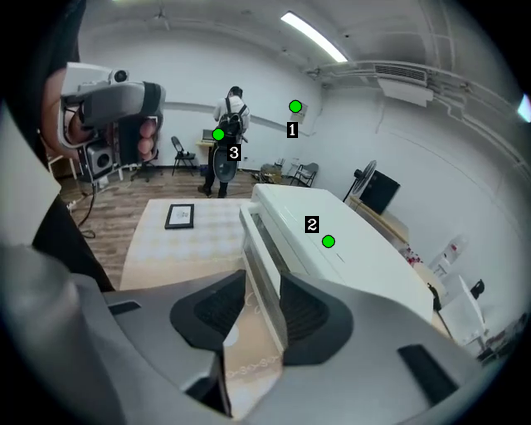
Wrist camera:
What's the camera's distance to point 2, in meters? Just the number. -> 0.17
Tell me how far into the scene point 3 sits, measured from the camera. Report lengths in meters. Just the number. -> 1.27
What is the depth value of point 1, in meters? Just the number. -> 2.60
